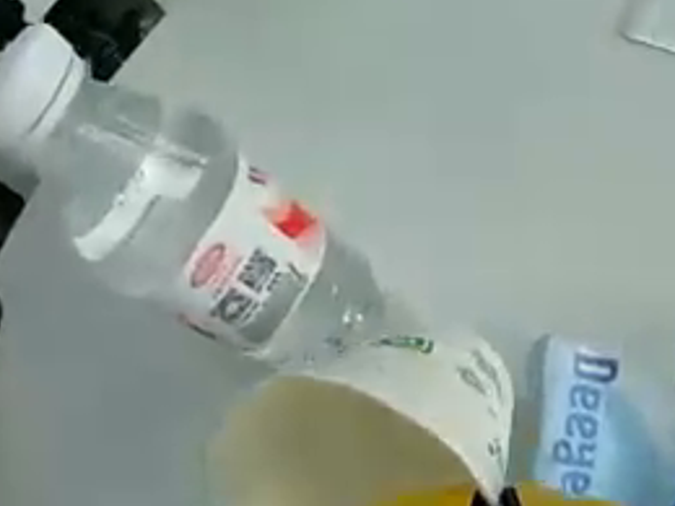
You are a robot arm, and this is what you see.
does the spot at (x=14, y=125) exceed 7.3 centimetres in distance from the camera
Answer yes or no.
=> Yes.
Tell me the distance between the paper cup at (x=362, y=445) and the table at (x=466, y=76). Measure in cm.
=> 21.9 centimetres.
What's the distance to the paper cup at (x=362, y=445) from the camera position (cm)?
=> 13.3 centimetres.
I'd like to know which is nearer the camera: the bottle at (x=185, y=242) or the spot at (x=424, y=167).
=> The bottle at (x=185, y=242).
Which of the two, the spot at (x=562, y=206) or the table at (x=466, y=76), is further from the camera?
=> The table at (x=466, y=76).
closest to cam between the spot at (x=655, y=460) and the spot at (x=27, y=385)?
=> The spot at (x=655, y=460).
Quick one: the spot at (x=613, y=237) or the spot at (x=398, y=105), which is farther out from the camera?
=> The spot at (x=398, y=105).
